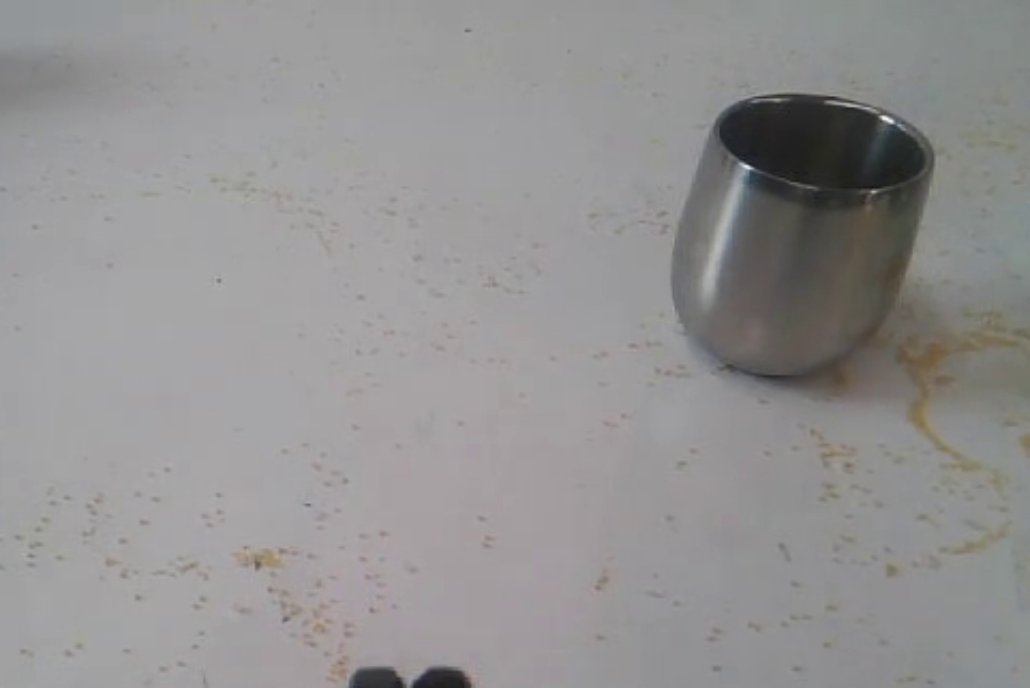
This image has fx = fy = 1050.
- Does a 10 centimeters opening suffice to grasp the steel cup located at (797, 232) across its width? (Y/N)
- Y
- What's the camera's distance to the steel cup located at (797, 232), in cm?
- 32.6 centimeters
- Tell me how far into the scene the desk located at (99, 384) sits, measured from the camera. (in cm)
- 36.6 centimeters
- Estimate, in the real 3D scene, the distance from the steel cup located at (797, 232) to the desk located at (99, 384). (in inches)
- 9.2 inches
